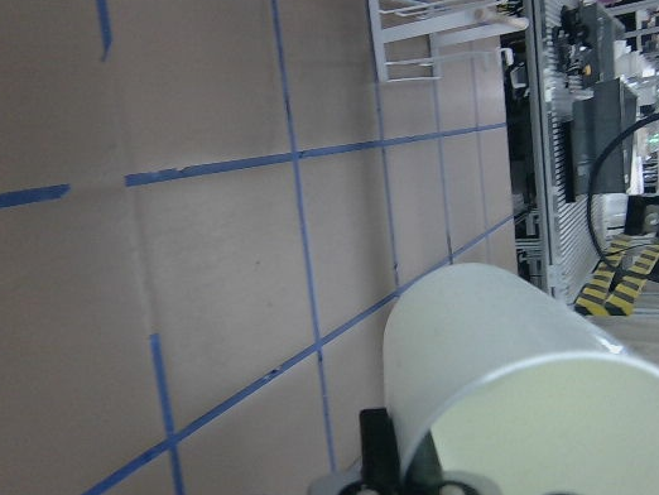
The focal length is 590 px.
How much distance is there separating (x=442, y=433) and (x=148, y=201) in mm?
402

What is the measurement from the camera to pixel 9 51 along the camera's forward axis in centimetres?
42.2

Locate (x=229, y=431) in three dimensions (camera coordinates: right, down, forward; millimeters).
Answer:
(-103, 189, 608)

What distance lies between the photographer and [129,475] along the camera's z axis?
503 mm

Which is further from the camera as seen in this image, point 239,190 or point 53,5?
point 239,190

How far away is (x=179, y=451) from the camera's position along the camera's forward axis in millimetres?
551

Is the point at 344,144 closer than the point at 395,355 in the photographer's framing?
No

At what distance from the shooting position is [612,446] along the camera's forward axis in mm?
168

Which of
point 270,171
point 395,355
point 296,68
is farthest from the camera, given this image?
point 296,68

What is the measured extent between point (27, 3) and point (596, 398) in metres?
0.458

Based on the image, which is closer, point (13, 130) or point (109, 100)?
point (13, 130)

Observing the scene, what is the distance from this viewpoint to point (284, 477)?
687mm

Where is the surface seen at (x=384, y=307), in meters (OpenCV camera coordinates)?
(0.085, 0.093, 0.906)

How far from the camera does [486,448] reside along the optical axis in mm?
187

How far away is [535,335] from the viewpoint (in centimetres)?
13.4

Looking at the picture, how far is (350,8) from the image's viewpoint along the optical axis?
83.2cm

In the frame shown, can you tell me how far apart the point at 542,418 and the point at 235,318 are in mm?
468

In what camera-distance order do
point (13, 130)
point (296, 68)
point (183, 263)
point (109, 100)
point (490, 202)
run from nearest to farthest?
point (13, 130)
point (109, 100)
point (183, 263)
point (296, 68)
point (490, 202)

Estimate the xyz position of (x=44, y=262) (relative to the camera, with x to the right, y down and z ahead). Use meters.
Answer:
(-0.212, 0.011, 0.443)

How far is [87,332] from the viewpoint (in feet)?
1.550

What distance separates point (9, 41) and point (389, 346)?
393 mm

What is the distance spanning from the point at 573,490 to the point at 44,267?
39.6cm

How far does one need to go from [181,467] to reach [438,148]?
0.760 m
